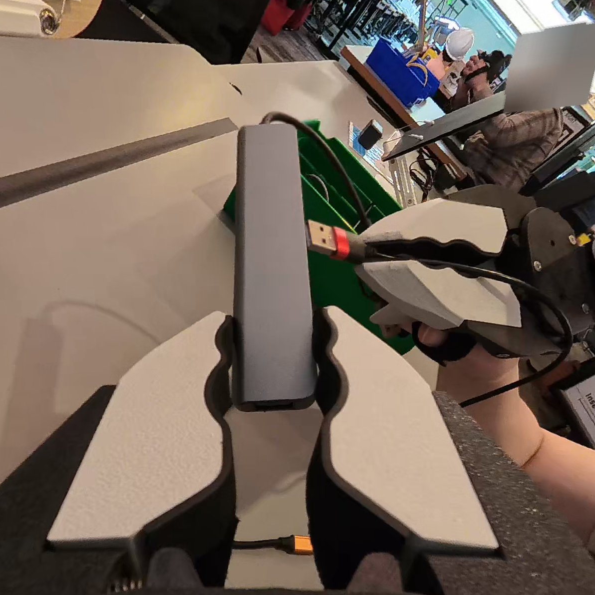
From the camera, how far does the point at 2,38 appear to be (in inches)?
16.82

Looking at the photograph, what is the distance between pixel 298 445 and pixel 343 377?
0.910 feet

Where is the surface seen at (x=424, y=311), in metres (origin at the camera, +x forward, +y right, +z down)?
(0.188, 0.057, 0.008)

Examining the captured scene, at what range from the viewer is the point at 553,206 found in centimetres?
213.9

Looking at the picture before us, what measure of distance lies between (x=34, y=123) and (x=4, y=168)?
0.078m

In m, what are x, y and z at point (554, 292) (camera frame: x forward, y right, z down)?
(0.222, 0.134, -0.001)

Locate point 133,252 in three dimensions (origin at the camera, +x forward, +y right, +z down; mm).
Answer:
(364, -150, -38)

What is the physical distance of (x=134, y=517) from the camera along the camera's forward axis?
6.0cm

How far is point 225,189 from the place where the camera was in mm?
539

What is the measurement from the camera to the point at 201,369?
0.096 m

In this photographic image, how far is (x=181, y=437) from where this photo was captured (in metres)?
0.076

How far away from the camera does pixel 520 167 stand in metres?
2.162

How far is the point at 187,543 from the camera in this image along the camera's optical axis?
64mm

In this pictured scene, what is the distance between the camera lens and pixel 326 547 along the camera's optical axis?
0.926 feet
